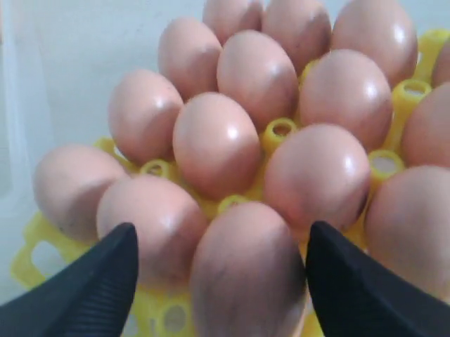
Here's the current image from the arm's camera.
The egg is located 0.02 m from the end effector's fingertips.
